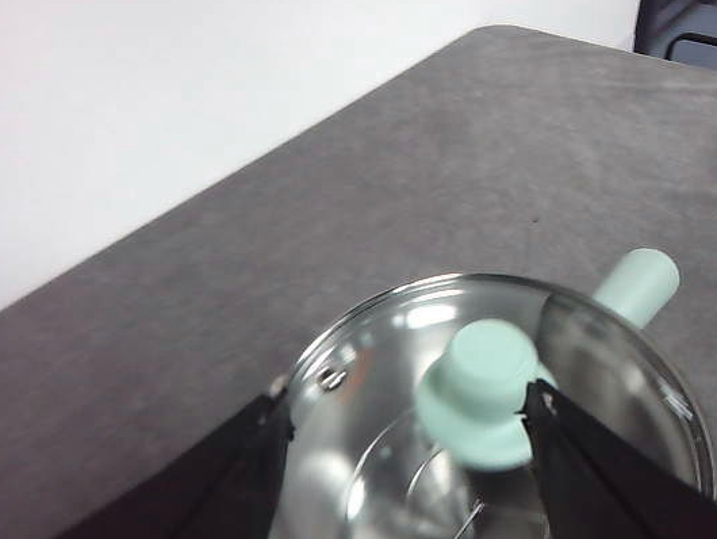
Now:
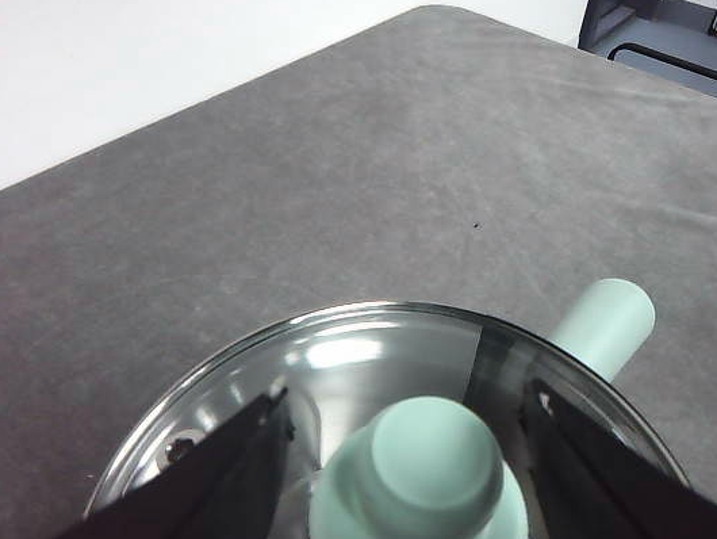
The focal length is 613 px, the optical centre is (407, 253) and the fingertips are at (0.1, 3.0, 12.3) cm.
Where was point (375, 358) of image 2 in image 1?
[455, 318]
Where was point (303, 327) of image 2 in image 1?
[404, 293]
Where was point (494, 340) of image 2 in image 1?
[542, 299]
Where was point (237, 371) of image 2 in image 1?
[366, 322]
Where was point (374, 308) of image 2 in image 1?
[451, 282]
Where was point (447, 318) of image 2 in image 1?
[506, 285]
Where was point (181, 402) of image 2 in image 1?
[331, 339]
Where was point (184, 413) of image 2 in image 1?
[335, 346]
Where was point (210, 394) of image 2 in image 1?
[350, 336]
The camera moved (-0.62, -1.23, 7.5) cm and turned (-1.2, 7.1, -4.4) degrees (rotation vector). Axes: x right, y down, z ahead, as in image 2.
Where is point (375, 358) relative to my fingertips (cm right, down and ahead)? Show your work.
Match in image 1: (455, 318)
Lens distortion: small
Without the rotation = (455, 318) rotated by (1.2, -7.1, 4.4) degrees = (374, 306)
Disparity in y = 306 − 358 = -52 px
Pixels from centre = 306 − 253 = 53 px
Depth = (focal length × move down − pixels from centre × move ahead) / disparity = (613 × (-1.23) − 53 × 7.5) / (-52) = (-753.99 − 397.5) / (-52) = -1151.49 / (-52) = 22.1 cm
Right of the camera = (x − centre x) × depth / focal length = (375 − 407) × 22.1 / 613 = -1.2 cm
Down from the camera = (y − centre y) × depth / focal length = (358 − 253) × 22.1 / 613 = 3.8 cm
Offset = (right, down, depth) − fingertips = (-1.2, 3.8, 22.1) − (0.1, 3.0, 12.3) = (-1.3, 0.8, 9.8) cm
Would the fingertips close on that exact spot? no
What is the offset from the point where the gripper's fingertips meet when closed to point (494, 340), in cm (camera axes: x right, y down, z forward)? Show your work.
Match in image 1: (542, 299)
Lens distortion: small
Without the rotation = (542, 299) rotated by (1.2, -7.1, 4.4) degrees = (461, 292)
Disparity in y = 292 − 340 = -48 px
Pixels from centre = 292 − 253 = 39 px
Depth = (focal length × move down − pixels from centre × move ahead) / disparity = (613 × (-1.23) − 39 × 7.5) / (-48) = (-753.99 − 292.5) / (-48) = -1046.49 / (-48) = 21.8 cm
Right of the camera = (x − centre x) × depth / focal length = (494 − 407) × 21.8 / 613 = 3.1 cm
Down from the camera = (y − centre y) × depth / focal length = (340 − 253) × 21.8 / 613 = 3.1 cm
Offset = (right, down, depth) − fingertips = (3.1, 3.1, 21.8) − (0.1, 3.0, 12.3) = (3.0, 0.1, 9.5) cm
Would the fingertips close on that exact spot? no
